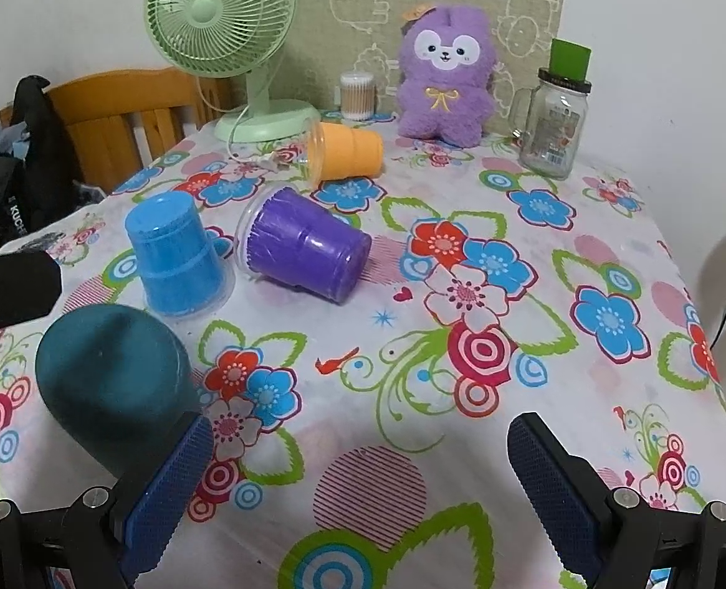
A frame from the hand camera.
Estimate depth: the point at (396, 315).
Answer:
Depth: 27.6 centimetres.
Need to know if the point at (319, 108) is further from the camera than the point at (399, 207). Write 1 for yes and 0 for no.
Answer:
1
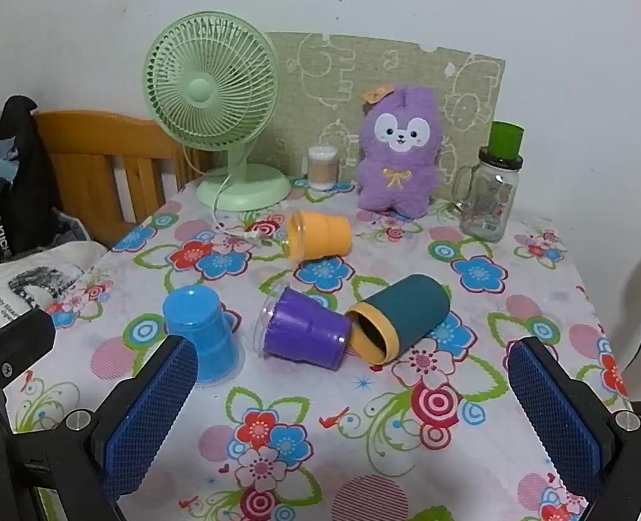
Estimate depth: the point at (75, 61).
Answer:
Depth: 70.8 centimetres.
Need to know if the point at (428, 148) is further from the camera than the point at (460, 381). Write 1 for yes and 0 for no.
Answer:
1
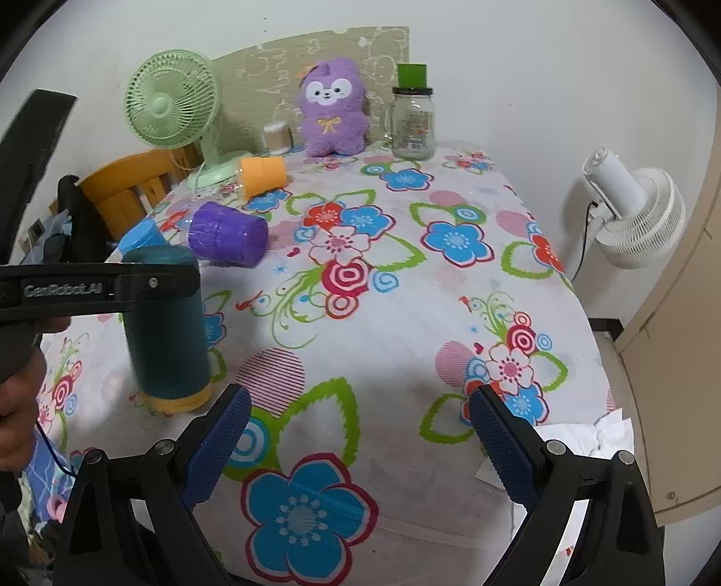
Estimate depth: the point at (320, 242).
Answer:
Depth: 31.6 centimetres.
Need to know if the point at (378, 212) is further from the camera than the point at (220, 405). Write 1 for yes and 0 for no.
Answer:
1
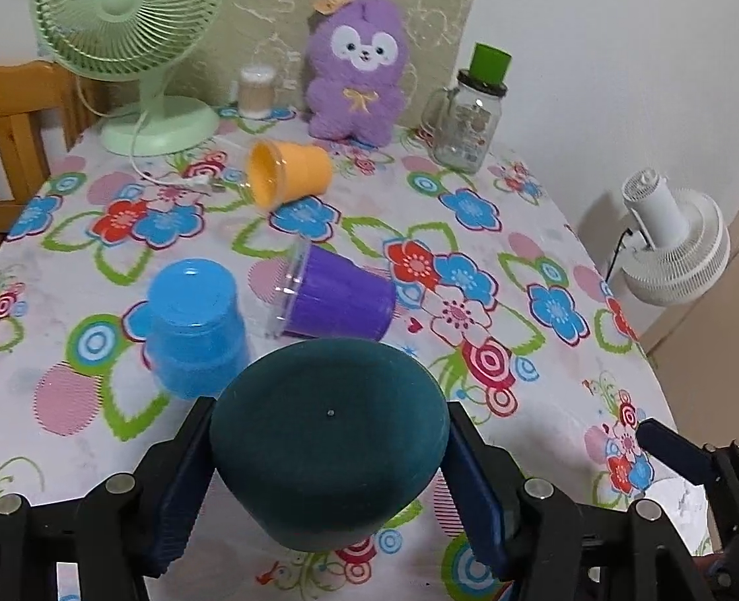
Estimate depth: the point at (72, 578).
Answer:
Depth: 14.8 centimetres.
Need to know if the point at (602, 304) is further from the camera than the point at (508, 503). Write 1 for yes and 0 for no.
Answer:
1
